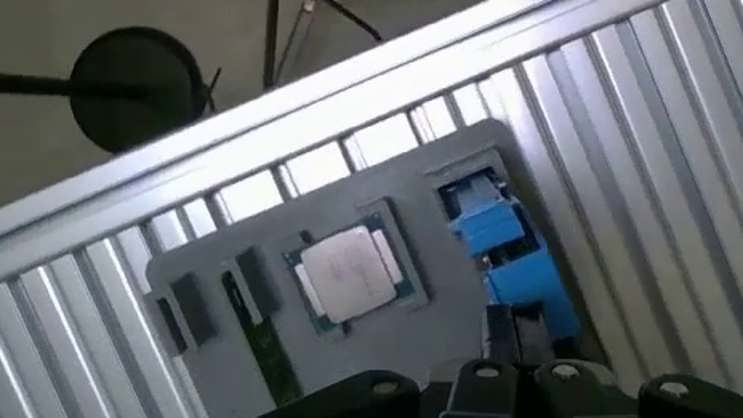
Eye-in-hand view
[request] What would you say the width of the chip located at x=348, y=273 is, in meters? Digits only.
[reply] 0.049
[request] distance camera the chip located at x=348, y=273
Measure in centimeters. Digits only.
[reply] 31.8
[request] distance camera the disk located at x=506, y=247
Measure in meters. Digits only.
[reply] 0.195
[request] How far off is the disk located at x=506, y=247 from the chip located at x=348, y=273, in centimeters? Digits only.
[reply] 14.6
